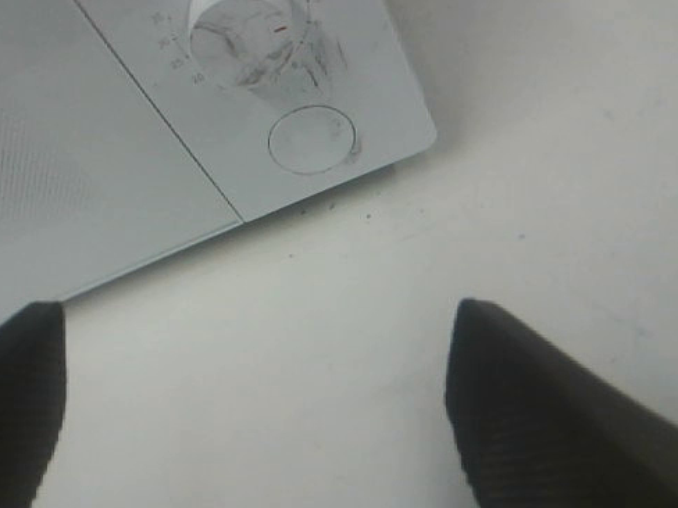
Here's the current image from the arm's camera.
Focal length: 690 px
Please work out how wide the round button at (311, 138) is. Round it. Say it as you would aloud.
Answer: Four centimetres.
